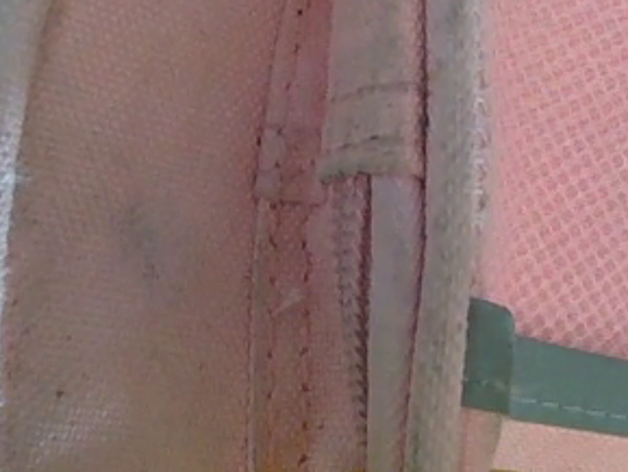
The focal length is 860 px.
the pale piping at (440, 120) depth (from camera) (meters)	0.080
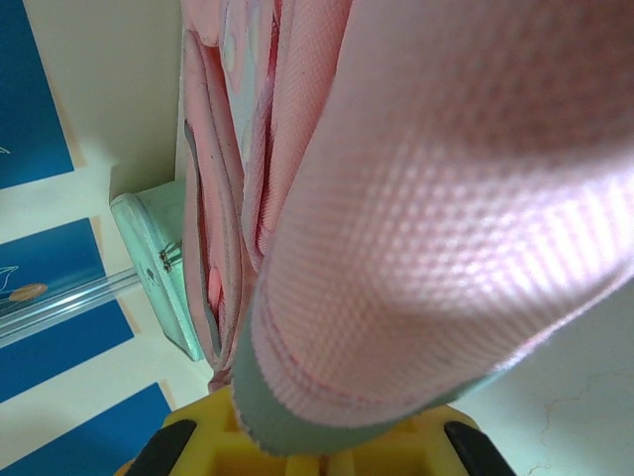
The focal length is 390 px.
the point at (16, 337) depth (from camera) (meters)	0.758
